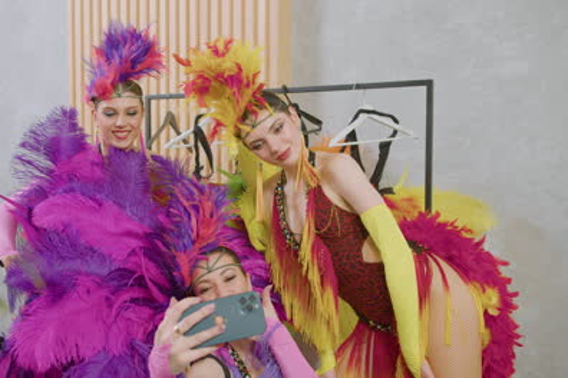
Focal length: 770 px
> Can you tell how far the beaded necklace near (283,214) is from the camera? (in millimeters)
2968 mm
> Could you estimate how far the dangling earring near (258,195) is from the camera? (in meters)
2.964 m
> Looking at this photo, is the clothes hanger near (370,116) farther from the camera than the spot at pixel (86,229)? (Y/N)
Y
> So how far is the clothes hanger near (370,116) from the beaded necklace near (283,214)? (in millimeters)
709 mm
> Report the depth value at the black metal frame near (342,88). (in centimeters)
333.8 cm
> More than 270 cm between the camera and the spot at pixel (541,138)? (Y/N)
Y
